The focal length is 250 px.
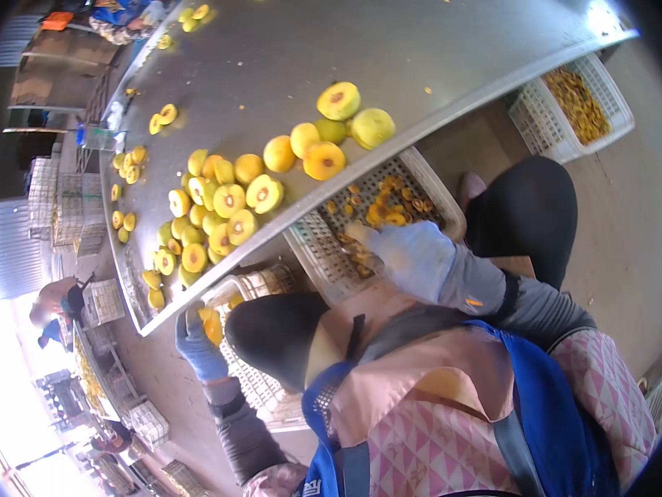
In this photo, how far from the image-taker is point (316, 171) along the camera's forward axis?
14.93 inches

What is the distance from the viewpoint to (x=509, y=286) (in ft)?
0.808

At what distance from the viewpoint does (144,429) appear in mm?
1447

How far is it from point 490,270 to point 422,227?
10.2 cm

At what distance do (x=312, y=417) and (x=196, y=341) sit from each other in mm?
201

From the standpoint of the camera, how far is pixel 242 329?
0.435 metres

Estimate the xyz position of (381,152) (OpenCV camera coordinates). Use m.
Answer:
(0.070, -0.133, 0.332)

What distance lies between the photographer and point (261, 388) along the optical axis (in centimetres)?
88.5

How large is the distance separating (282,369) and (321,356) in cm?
10.7

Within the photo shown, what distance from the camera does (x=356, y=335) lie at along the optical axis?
0.449 meters

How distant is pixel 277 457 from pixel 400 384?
0.321m

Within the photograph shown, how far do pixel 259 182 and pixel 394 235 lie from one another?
0.253 m

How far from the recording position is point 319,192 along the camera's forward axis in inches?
14.67

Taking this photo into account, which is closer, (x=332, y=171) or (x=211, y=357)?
(x=211, y=357)

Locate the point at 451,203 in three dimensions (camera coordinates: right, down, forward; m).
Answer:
(0.239, -0.090, 0.460)

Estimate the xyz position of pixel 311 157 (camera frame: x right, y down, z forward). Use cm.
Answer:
(-2.8, -13.7, 36.3)

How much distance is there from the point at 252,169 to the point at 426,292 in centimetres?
37.0

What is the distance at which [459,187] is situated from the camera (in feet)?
2.184

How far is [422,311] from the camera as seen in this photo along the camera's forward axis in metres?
0.393
